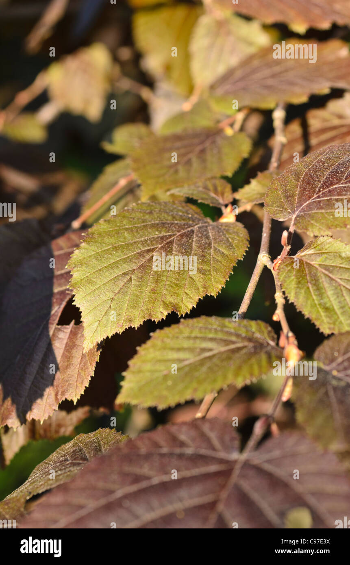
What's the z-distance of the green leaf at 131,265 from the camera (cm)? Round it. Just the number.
25

